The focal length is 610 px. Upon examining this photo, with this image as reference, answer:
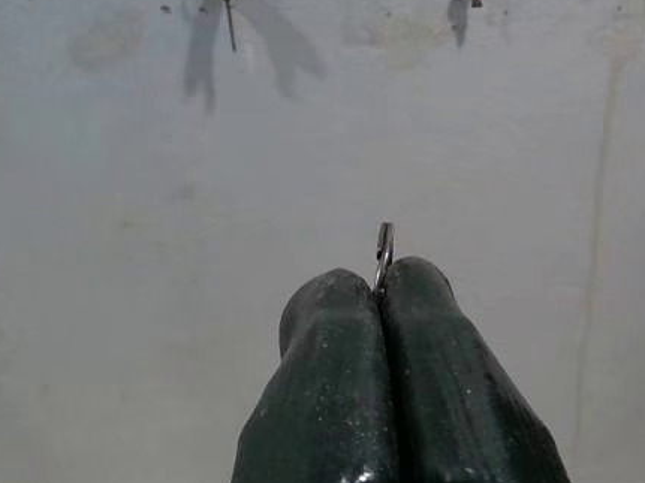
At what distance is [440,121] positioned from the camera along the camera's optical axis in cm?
64.2

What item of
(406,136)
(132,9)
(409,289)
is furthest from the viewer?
(406,136)

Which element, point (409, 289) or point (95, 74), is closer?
point (409, 289)

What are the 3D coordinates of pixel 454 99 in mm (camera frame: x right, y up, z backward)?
(136, 148, -634)

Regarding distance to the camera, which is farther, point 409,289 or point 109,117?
point 109,117

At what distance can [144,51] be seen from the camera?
57.5 cm

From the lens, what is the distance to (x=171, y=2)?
0.559 m

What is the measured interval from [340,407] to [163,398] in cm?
75.3

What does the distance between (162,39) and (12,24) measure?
13.5 cm

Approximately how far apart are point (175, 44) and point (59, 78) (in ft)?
0.387

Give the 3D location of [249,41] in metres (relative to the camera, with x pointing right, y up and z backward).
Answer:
(-0.071, 0.193, -0.583)

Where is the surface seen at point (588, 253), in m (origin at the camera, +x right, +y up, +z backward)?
(0.328, -0.014, -0.748)

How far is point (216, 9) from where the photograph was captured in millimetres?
566

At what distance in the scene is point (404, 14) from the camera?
590 mm

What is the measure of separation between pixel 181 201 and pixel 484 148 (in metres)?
0.332

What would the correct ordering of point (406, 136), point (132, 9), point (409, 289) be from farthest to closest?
point (406, 136) → point (132, 9) → point (409, 289)

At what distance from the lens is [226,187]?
0.645 meters

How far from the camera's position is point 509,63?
624 millimetres

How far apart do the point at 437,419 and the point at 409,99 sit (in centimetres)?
59.4

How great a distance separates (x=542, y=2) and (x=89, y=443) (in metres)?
0.749

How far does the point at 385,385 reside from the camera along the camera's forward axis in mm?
67

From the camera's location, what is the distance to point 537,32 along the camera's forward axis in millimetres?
614
